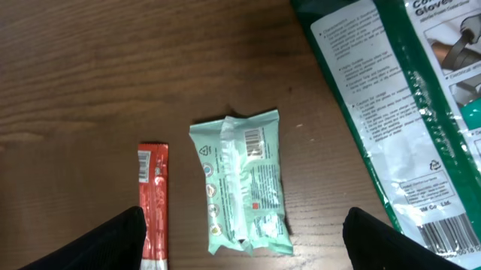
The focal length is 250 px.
[request] Relative move from jaws to the barcode at 448,233, in inches?
[reply] The move is 6.7 in right, 3.4 in down and 2.8 in forward.
[request] lateral offset of the red snack bag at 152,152 from the gripper fingers, in inches?
[reply] Roughly 3.6 in left.
[request] how far are the fingertips from the mint-green pouch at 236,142, in inches?
[reply] 5.0 in, roughly.
